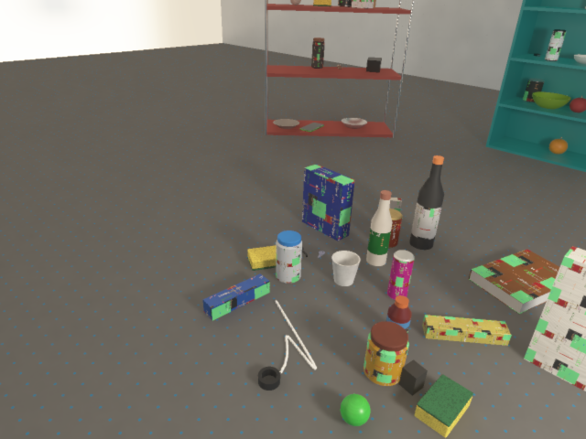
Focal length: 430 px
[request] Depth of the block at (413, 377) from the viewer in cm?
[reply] 88 cm
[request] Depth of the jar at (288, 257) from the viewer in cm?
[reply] 117 cm
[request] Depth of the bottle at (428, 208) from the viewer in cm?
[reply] 133 cm
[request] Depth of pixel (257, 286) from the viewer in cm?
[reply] 114 cm
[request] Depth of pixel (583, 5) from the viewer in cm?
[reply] 203 cm
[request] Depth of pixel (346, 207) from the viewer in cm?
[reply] 139 cm
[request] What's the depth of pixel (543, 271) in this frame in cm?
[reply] 125 cm
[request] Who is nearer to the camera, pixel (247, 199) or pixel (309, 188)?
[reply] pixel (309, 188)
